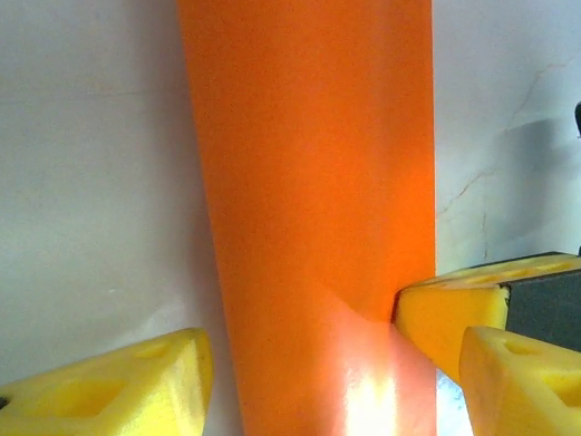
**Question:** From where this photo was taken, how far away is the paper @ [306, 143]? (Unit: inches)
**Answer:** 4.4

**Question:** lateral/vertical alignment correction for the paper @ [306, 143]
(Unit: inches) Use signs: + is right and up.
**Answer:** (-0.3, +1.3)

